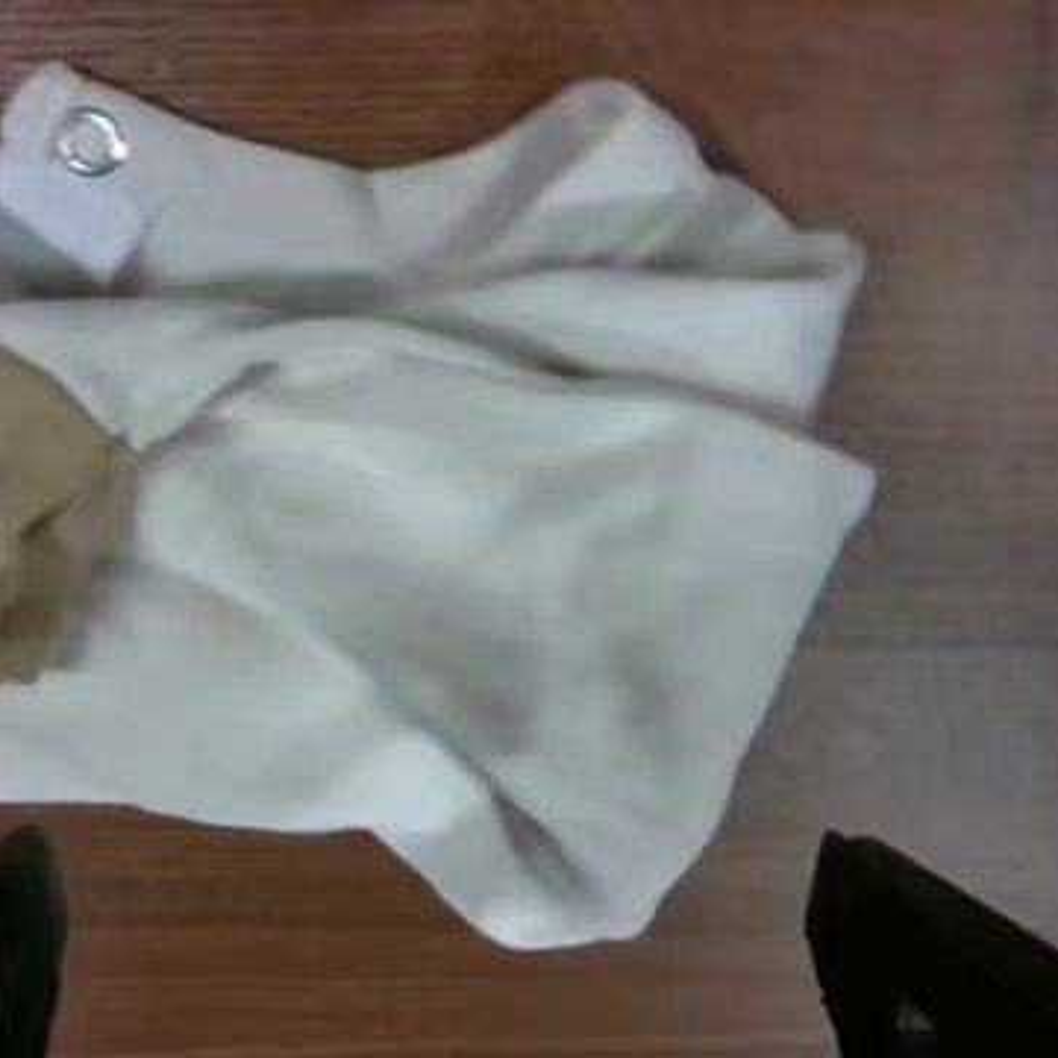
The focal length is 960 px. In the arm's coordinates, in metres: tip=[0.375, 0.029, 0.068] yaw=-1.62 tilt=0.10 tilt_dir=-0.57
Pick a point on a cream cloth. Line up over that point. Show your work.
Cream cloth: pixel (498, 509)
Going straight down, the gripper lands at: (438, 582)
Offset right in the image ≈ 0.010 m
Offset up in the image ≈ 0.014 m
Image right, in the arm's axes = (cos(yaw), sin(yaw)) = (cos(-1.62), sin(-1.62)) = (-0.049, -0.999)
Image up, in the arm's axes = (-sin(yaw), cos(yaw)) = (0.999, -0.049)
Move = offset right × image right + offset up × image up = 0.010 × (-0.049, -0.999) + 0.014 × (0.999, -0.049) = (0.013, -0.011) m
New position = tip + move = (0.375, 0.029) + (0.013, -0.011) = (0.388, 0.018) m
Length of the move = √(0.013² + (-0.011)²) = 0.017 m
Lined up before the move (within 0.02 m)? 0.017 < 0.02, so yes
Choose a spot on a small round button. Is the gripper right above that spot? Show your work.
Small round button: pixel (92, 142)
Going straight down, the gripper lands at: (438, 582)
Offset right in the image ≈ -0.052 m
Offset up in the image ≈ 0.072 m
Image right, in the arm's axes = (cos(yaw), sin(yaw)) = (cos(-1.62), sin(-1.62)) = (-0.049, -0.999)
Image up, in the arm's axes = (-sin(yaw), cos(yaw)) = (0.999, -0.049)
Move = offset right × image right + offset up × image up = -0.052 × (-0.049, -0.999) + 0.072 × (0.999, -0.049) = (0.074, 0.048) m
New position = tip + move = (0.375, 0.029) + (0.074, 0.048) = (0.449, 0.077) m
Length of the move = √(0.074² + 0.048²) = 0.088 m
Lined up (within 0.02 m)? 0.088 ≥ 0.02, so no
